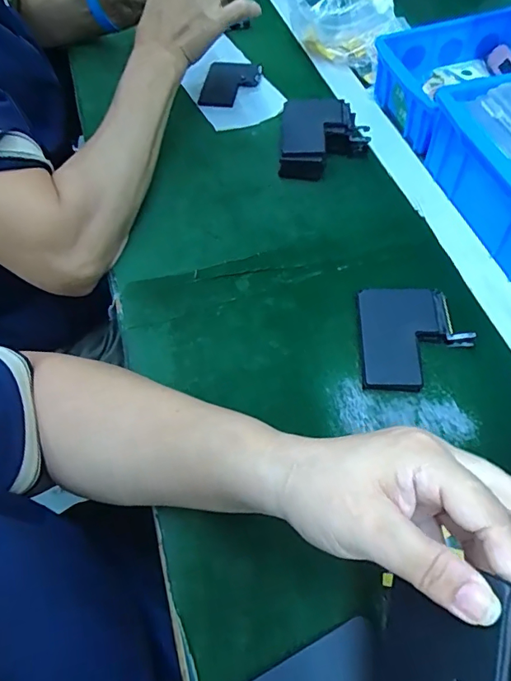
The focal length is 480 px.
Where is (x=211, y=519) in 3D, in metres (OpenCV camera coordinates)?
(-0.030, 0.122, 0.330)

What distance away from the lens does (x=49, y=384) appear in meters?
0.314

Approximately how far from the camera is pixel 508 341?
1.286 ft

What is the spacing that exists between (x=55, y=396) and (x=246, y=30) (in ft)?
2.040

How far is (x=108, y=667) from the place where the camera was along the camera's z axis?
24.9 centimetres

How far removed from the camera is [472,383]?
37.7 centimetres

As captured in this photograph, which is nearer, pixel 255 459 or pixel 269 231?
pixel 255 459

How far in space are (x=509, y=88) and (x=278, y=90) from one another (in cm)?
27.8

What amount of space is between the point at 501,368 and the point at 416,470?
0.726ft

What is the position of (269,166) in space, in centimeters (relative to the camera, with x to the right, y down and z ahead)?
(1.5, -18.6, 51.6)

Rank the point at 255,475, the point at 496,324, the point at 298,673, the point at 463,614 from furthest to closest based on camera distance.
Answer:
the point at 496,324 → the point at 298,673 → the point at 255,475 → the point at 463,614

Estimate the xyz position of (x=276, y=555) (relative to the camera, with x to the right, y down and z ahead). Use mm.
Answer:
(14, 141, 318)

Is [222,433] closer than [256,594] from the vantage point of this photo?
Yes

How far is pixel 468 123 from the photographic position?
0.430m

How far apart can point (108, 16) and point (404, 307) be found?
0.520m

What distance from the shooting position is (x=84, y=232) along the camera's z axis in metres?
0.405

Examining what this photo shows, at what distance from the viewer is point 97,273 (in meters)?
0.428

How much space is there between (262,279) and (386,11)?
39.6 centimetres

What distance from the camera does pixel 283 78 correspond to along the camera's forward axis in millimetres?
635

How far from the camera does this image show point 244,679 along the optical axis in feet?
0.907

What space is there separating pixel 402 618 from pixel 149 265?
33.9cm

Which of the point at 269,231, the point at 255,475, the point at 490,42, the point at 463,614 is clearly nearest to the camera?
the point at 463,614

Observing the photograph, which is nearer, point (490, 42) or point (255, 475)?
point (255, 475)
